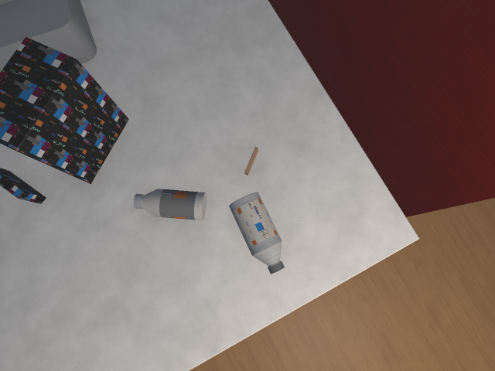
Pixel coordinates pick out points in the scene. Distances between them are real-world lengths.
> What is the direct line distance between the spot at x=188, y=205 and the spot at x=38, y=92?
12 inches
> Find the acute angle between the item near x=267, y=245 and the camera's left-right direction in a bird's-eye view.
65°
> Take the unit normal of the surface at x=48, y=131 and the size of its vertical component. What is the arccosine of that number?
90°
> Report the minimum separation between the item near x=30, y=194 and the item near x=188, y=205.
8 inches
